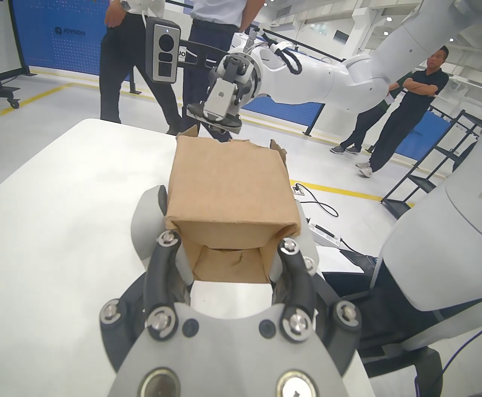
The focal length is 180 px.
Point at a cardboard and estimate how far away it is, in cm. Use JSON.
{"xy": [231, 206], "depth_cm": 10.1}
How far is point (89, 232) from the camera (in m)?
0.269
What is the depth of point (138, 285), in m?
0.083
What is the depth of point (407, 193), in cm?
229.6
